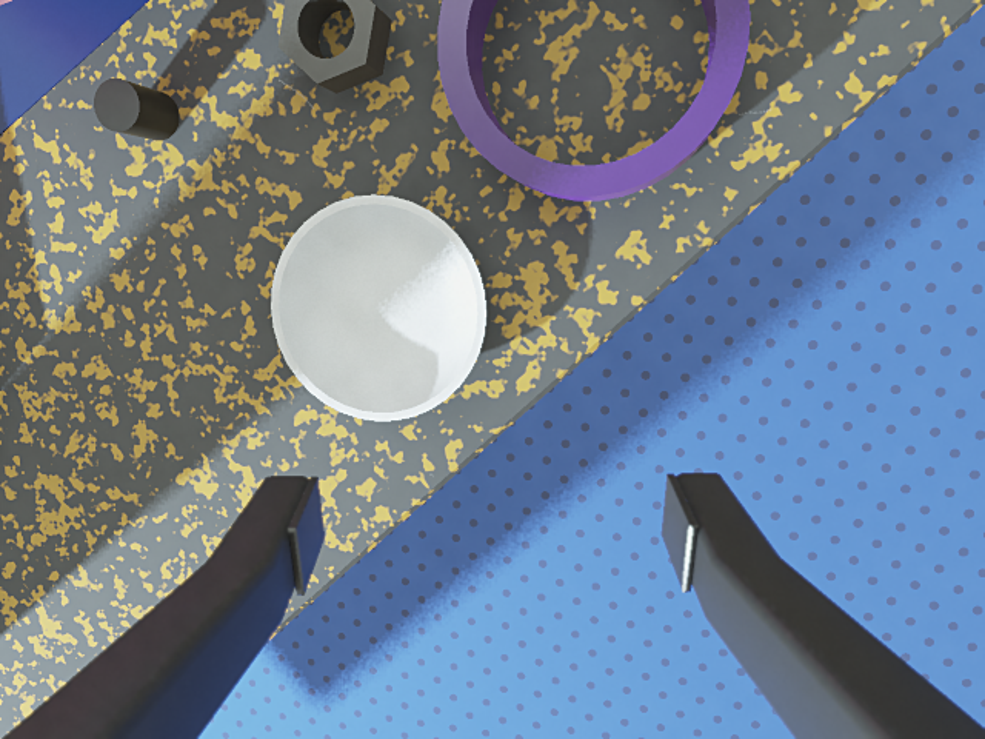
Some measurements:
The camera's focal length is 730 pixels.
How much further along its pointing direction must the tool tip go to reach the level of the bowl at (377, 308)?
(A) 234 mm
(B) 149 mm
(B) 149 mm
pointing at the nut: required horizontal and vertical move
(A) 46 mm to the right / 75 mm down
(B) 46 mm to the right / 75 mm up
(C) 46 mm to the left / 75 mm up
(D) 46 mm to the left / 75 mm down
(C) 46 mm to the left / 75 mm up
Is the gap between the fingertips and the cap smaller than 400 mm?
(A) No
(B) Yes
(B) Yes
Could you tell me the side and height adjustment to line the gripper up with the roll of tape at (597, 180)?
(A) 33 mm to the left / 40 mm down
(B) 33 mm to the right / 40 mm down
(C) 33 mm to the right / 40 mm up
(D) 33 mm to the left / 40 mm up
(C) 33 mm to the right / 40 mm up
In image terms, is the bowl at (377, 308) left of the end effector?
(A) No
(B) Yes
(B) Yes
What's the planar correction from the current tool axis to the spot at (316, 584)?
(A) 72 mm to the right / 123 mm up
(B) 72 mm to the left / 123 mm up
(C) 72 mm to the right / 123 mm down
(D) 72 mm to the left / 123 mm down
(D) 72 mm to the left / 123 mm down
